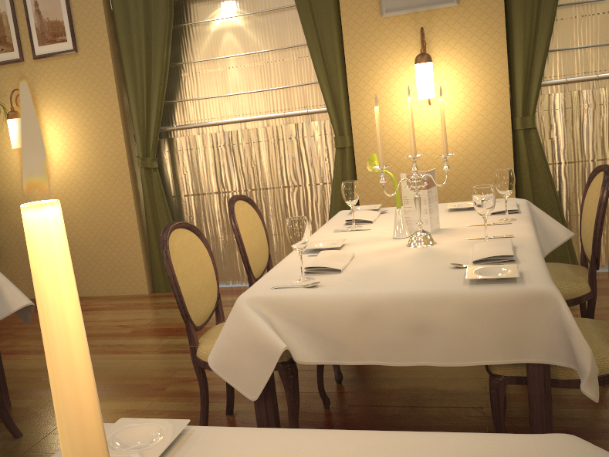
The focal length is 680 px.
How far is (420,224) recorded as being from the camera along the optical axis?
2.81 metres

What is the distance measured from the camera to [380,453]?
1.20 m

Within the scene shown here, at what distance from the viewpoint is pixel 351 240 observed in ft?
10.1

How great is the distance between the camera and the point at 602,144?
4.75 metres

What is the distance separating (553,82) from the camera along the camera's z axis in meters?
4.73

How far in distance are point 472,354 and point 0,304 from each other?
239cm

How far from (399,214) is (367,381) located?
0.92 metres

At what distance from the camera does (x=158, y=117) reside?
537 centimetres

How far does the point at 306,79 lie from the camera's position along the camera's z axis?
521 centimetres

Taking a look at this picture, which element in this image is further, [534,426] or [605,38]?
[605,38]

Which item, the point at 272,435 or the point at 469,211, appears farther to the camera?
the point at 469,211

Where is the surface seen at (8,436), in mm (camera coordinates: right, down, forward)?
(-1407, 990, 3189)

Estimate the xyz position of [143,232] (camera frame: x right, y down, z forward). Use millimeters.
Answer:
(-1336, 35, 5641)

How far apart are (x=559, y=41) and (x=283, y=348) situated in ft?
11.7

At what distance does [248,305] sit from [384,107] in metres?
2.90

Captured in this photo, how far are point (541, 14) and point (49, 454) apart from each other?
12.8 ft

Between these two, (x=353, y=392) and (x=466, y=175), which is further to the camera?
(x=466, y=175)

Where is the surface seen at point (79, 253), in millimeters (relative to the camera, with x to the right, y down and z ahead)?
(-1911, 213, 5742)

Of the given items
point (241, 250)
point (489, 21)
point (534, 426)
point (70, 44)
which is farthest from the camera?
point (70, 44)

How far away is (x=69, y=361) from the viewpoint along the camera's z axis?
0.93 ft

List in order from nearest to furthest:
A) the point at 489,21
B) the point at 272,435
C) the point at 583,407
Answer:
the point at 272,435, the point at 583,407, the point at 489,21

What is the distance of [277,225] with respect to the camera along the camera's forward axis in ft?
17.8

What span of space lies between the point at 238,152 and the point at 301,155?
20.0 inches
